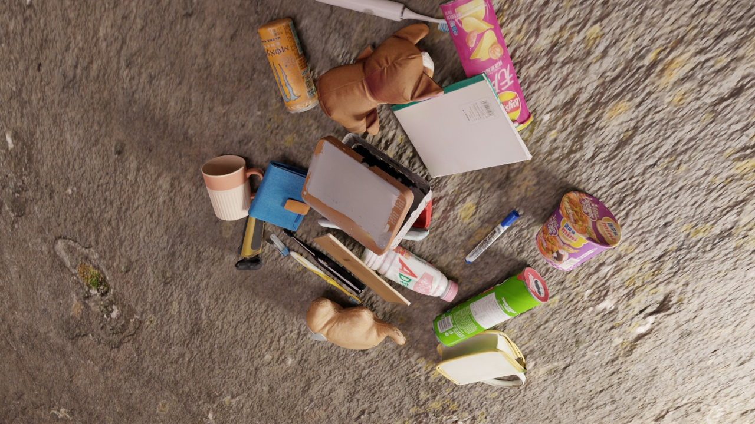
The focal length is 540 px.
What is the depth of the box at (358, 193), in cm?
87.7
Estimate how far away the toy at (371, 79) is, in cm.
83.7
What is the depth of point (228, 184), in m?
1.03
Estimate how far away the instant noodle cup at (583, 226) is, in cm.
89.1
